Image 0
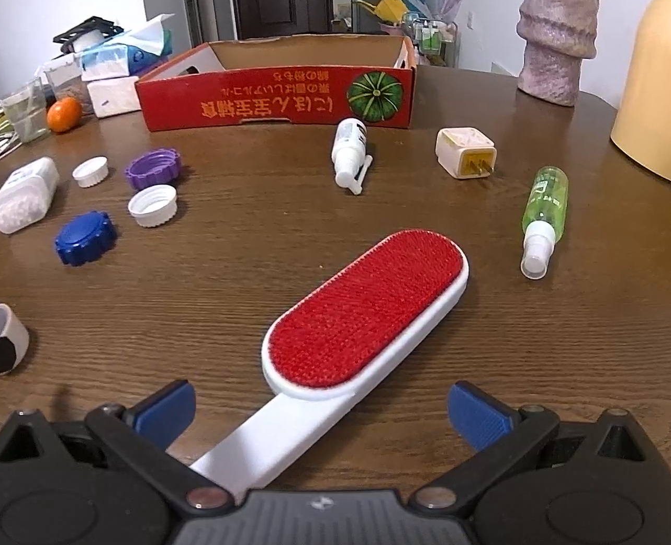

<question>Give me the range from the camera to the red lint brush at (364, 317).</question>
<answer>18.2 cm</answer>
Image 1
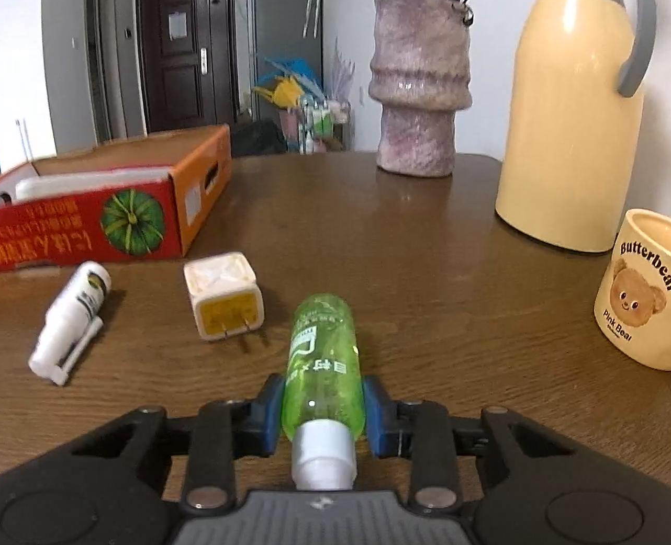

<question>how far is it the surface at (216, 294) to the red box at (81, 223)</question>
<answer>16.9 cm</answer>
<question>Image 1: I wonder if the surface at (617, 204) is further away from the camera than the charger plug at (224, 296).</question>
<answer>yes</answer>
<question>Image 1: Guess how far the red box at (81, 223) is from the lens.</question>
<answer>27.3 cm</answer>
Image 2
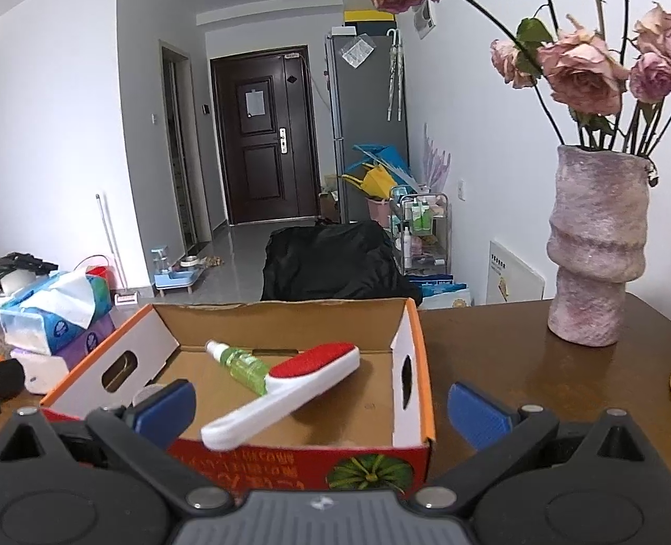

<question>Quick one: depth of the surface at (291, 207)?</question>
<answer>470.4 cm</answer>
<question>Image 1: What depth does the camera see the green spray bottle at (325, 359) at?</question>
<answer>13.3 cm</answer>
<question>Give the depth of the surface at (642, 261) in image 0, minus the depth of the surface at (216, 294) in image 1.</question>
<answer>4.6 cm</answer>
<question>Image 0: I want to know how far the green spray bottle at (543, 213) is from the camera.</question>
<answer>24.9 cm</answer>
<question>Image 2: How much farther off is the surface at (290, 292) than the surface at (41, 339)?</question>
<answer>110.8 cm</answer>
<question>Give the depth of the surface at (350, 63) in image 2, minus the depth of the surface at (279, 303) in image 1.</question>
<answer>235.6 cm</answer>
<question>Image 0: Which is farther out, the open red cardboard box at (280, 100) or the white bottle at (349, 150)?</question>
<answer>the open red cardboard box</answer>
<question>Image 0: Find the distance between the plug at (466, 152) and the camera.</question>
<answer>30.7 cm</answer>
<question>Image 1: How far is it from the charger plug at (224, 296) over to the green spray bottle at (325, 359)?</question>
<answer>9.6 cm</answer>
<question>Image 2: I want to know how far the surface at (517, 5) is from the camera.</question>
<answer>87.2 cm</answer>
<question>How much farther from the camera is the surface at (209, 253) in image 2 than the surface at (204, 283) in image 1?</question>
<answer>338.8 cm</answer>
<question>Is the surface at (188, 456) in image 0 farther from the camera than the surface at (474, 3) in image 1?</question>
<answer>no</answer>
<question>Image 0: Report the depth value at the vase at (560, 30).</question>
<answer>42.8 cm</answer>
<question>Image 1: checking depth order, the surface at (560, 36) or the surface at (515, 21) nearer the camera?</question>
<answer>the surface at (560, 36)</answer>
